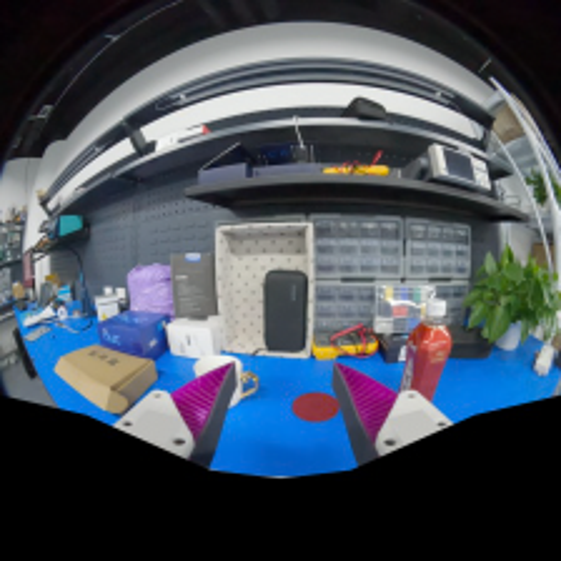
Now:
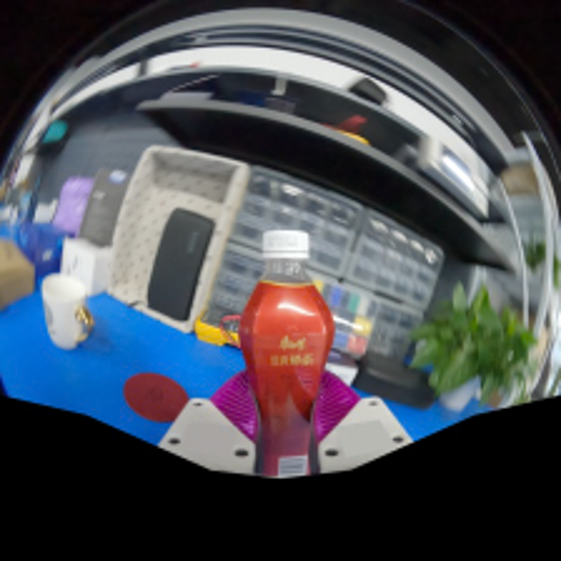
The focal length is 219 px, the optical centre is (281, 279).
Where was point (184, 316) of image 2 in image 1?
[300, 347]
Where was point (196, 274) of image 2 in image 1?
[303, 314]
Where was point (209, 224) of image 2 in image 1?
[302, 276]
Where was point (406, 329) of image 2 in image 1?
[459, 297]
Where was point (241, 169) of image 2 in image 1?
[310, 226]
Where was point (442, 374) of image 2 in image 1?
[490, 327]
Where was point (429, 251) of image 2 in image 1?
[458, 231]
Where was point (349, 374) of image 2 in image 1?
hidden
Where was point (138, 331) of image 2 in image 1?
[274, 371]
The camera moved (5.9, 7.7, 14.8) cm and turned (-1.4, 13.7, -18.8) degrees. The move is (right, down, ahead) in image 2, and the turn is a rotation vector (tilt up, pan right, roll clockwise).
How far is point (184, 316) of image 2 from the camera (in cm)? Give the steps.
In image 1: (300, 347)
Lens distortion: too large to triangulate
Depth by eye ≈ 40.5 cm
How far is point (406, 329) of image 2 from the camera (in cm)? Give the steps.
In image 1: (459, 297)
Lens distortion: too large to triangulate
Depth by eye ≈ 52.8 cm
